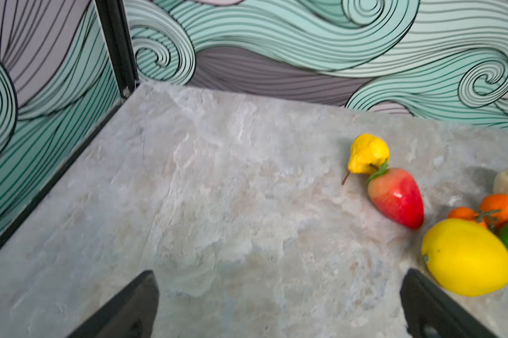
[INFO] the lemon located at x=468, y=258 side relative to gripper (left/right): Right
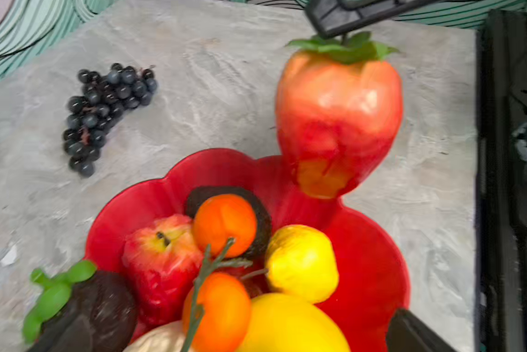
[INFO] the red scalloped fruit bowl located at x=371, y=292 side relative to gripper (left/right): Right
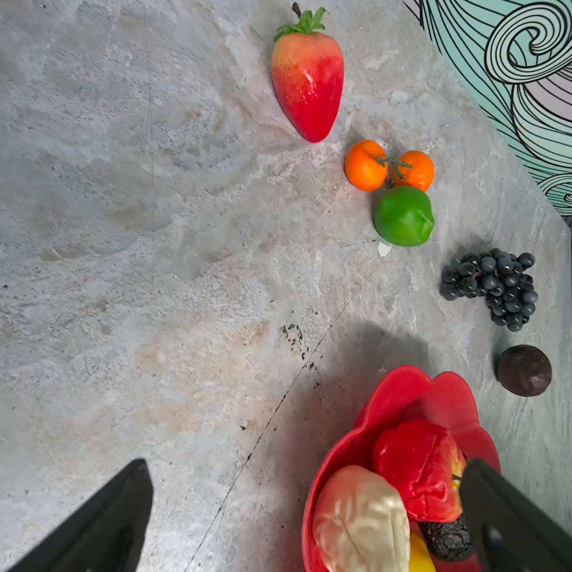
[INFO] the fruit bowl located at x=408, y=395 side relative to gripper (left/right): Right
